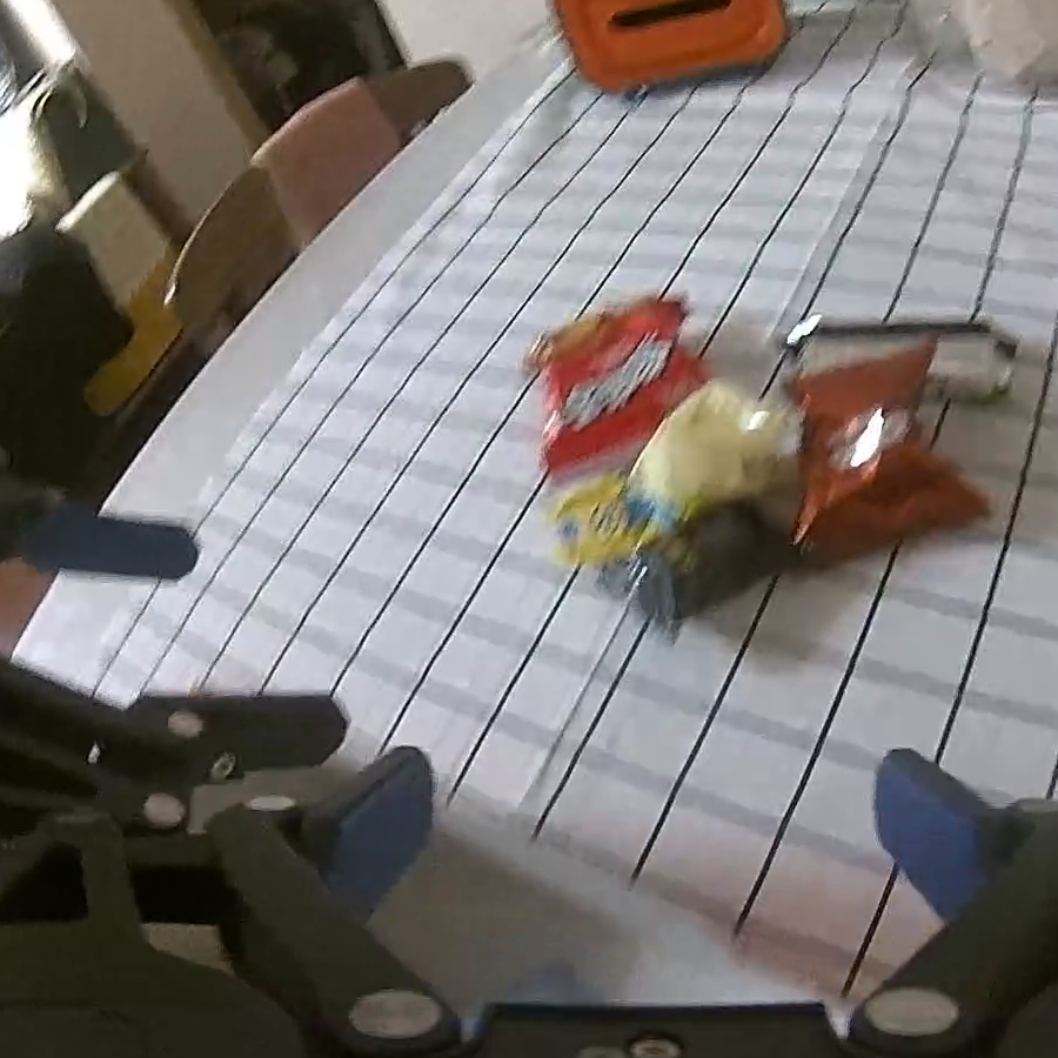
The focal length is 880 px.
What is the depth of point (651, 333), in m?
0.458
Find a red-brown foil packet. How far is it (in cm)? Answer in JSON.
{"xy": [875, 482], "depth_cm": 36.8}
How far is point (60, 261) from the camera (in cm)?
149.0
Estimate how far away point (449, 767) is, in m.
0.382
